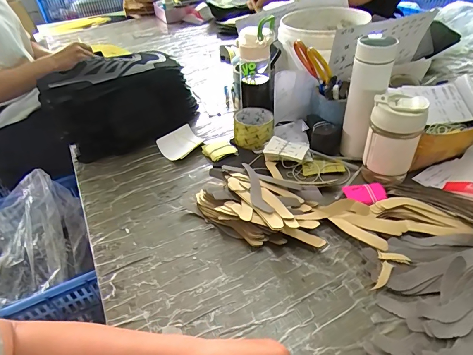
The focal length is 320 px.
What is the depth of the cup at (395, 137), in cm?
55.5
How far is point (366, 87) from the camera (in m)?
0.573
